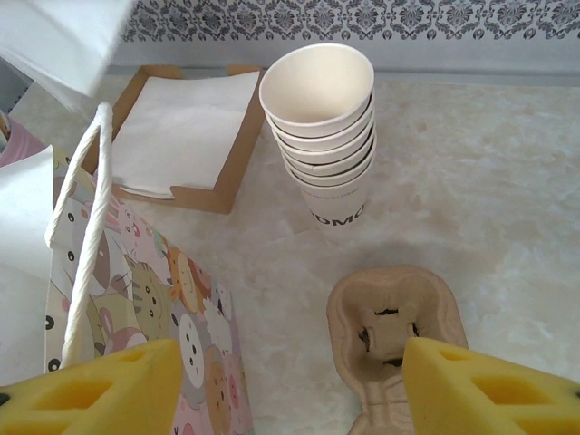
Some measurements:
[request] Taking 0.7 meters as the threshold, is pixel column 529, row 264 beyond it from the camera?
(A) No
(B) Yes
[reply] A
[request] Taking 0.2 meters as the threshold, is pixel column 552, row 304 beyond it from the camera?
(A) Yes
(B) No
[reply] A
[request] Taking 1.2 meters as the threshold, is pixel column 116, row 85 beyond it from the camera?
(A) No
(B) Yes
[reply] A
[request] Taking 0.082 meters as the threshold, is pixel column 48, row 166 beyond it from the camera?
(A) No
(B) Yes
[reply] B
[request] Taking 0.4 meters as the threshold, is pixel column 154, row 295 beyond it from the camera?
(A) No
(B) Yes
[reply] A
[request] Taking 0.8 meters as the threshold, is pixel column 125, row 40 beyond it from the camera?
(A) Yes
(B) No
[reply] B
